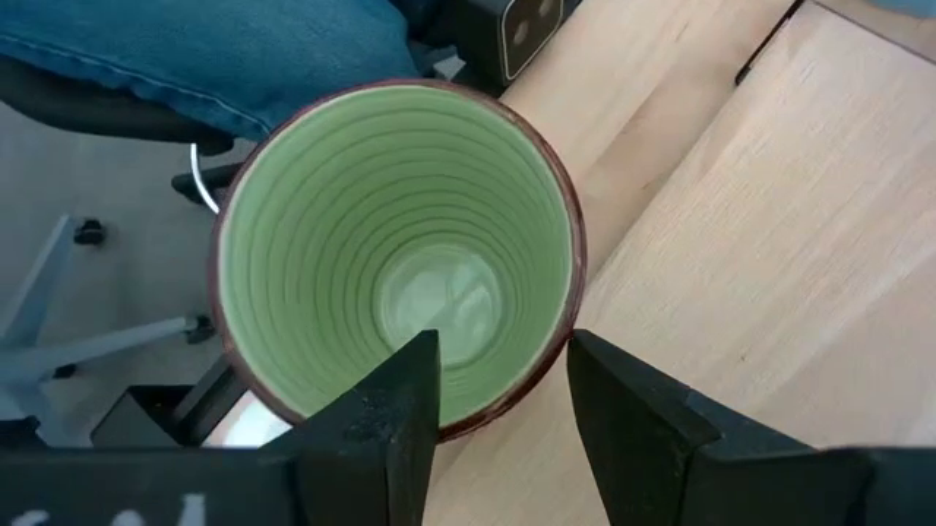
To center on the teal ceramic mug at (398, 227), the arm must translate left.
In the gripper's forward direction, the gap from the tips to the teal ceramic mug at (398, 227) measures 51 millimetres.
